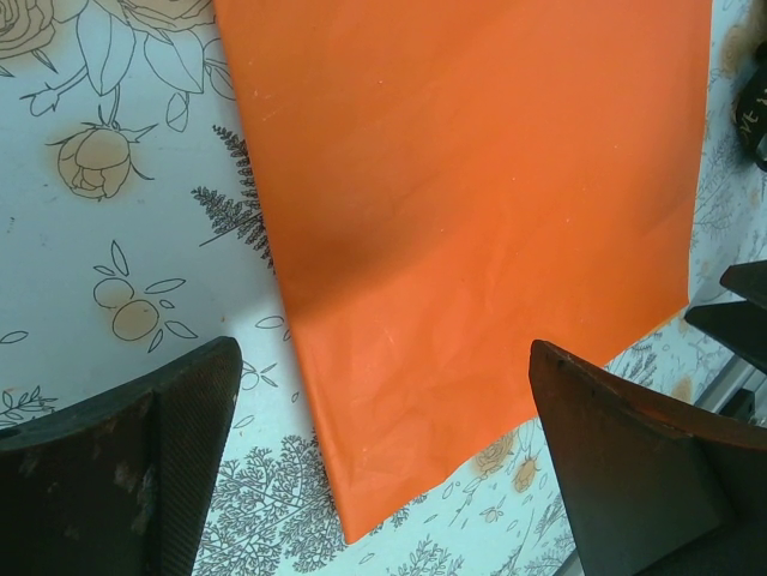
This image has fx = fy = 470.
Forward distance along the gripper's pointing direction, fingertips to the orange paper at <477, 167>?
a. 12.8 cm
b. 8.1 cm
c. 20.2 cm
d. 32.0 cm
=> b
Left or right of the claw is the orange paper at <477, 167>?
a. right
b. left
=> a
